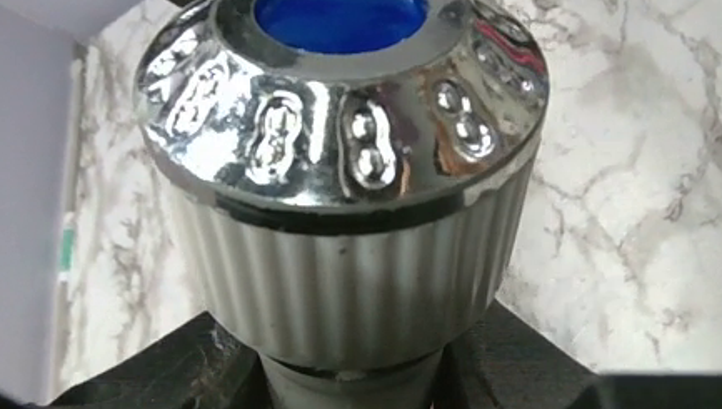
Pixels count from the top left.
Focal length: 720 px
Prompt: Taking depth into account, what's the distance between pixel [4, 191] and pixel [335, 334]? Round it. Write numbers in words.
Response: eighty-one centimetres

Prompt: Need depth of pixel [557, 95] from the camera. Round it. Write numbers in words.
Response: forty-seven centimetres

Prompt: distance camera pixel [187, 169]
Round it. Write numbers in words.
Response: six centimetres

Prompt: Depth of pixel [22, 216] minus depth of pixel [335, 334]? Round it. Write numbers in words.
Response: seventy-two centimetres

